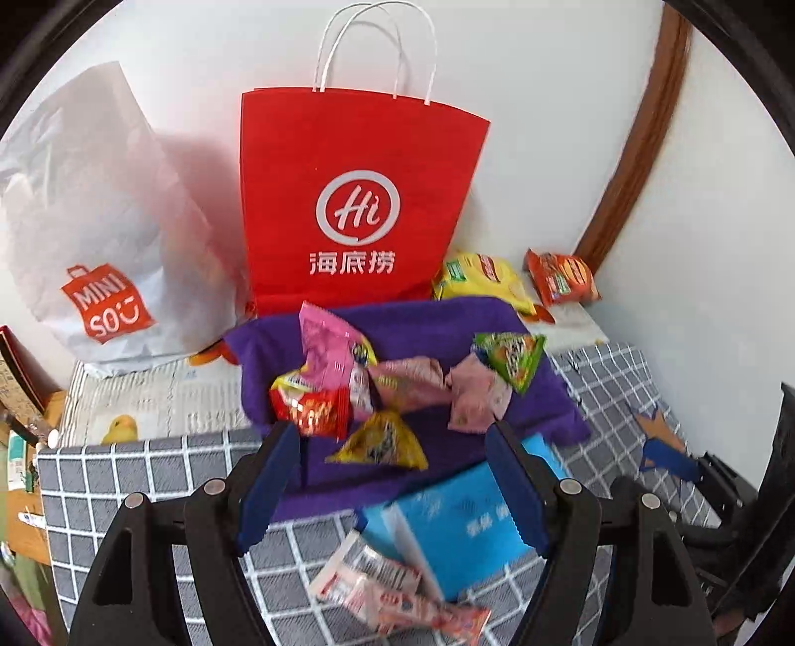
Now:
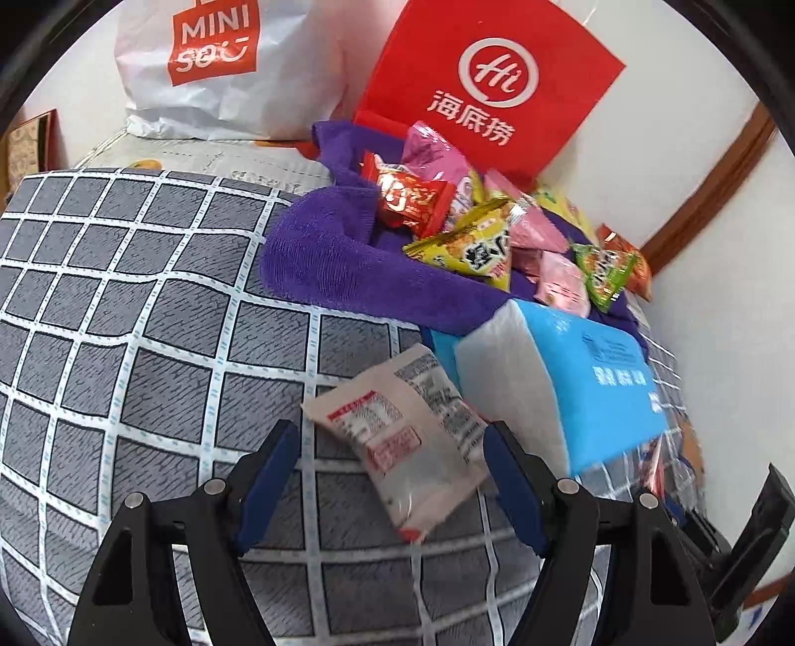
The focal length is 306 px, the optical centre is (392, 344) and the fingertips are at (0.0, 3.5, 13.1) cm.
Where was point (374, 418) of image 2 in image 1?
[341, 590]
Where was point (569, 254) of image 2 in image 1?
[480, 354]
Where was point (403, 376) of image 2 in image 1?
[348, 561]
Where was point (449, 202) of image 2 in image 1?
[347, 400]
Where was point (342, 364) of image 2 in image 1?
[314, 552]
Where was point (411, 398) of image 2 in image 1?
[355, 575]
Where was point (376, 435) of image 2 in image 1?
[346, 598]
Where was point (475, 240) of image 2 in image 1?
[368, 447]
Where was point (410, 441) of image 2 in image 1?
[361, 596]
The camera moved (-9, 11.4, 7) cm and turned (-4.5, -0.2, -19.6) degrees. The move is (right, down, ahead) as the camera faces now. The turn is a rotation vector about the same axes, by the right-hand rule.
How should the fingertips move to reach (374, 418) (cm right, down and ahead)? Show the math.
Match in image 1: (341, 590)
Lens distortion: too large to triangulate
Depth ≈ 11.8 cm
Right of the camera = (x − centre x) × depth ÷ focal length = (374 − 392) × 11.8 ÷ 306 = -0.7 cm
Down from the camera = (y − centre y) × depth ÷ focal length = (418 − 344) × 11.8 ÷ 306 = 2.9 cm
Offset = (right, down, depth) − fingertips = (-0.7, 2.9, 11.8) − (0.0, 3.5, 13.1) = (-0.7, -0.6, -1.3) cm
Between the fingers? yes
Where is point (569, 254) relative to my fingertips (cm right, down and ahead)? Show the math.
Match in image 1: (480, 354)
Lens distortion: too large to triangulate
Depth ≈ 27.3 cm
Right of the camera ≈ 18.6 cm
Down from the camera ≈ -9.6 cm
Offset = (right, down, depth) − fingertips = (18.6, -9.6, 27.3) − (0.0, 3.5, 13.1) = (18.6, -13.1, 14.2) cm
Between the fingers? no
